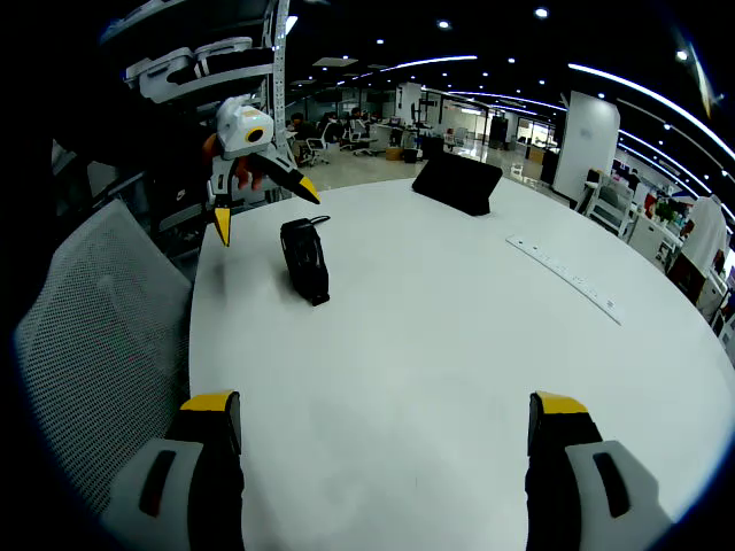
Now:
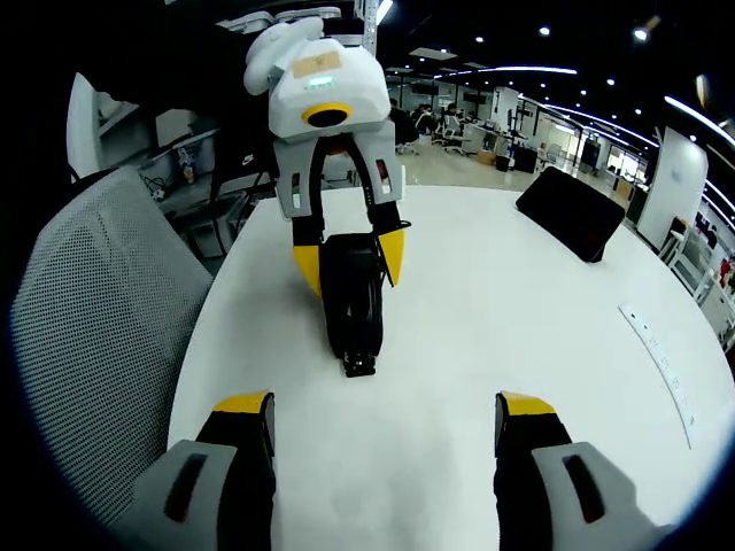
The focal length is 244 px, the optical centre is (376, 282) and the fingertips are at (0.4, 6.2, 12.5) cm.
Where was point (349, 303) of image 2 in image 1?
[307, 253]
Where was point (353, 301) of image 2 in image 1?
[308, 251]
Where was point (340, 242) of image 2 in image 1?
[290, 225]
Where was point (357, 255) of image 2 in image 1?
[302, 227]
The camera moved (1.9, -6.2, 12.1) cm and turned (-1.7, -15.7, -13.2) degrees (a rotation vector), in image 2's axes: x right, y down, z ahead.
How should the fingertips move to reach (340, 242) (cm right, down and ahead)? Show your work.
In image 1: (290, 225)
Lens distortion: too large to triangulate
Estimated depth ≈ 18.4 cm
Right of the camera = (x - centre x) × depth / focal length = (340 - 376) × 18.4 / 244 = -2.7 cm
Down from the camera = (y - centre y) × depth / focal length = (242 - 282) × 18.4 / 244 = -3.0 cm
From the fingertips = (right, down, depth) - fingertips = (-2.7, -3.0, 18.4) - (0.4, 6.2, 12.5) = (-3.1, -9.2, 5.9) cm
Between the fingers? no
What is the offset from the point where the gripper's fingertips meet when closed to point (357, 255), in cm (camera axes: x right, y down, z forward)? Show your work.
In image 1: (302, 227)
Lens distortion: too large to triangulate
Estimated depth ≈ 17.1 cm
Right of the camera = (x - centre x) × depth / focal length = (357 - 376) × 17.1 / 244 = -1.3 cm
Down from the camera = (y - centre y) × depth / focal length = (255 - 282) × 17.1 / 244 = -1.9 cm
From the fingertips = (right, down, depth) - fingertips = (-1.3, -1.9, 17.1) - (0.4, 6.2, 12.5) = (-1.7, -8.1, 4.6) cm
Between the fingers? no
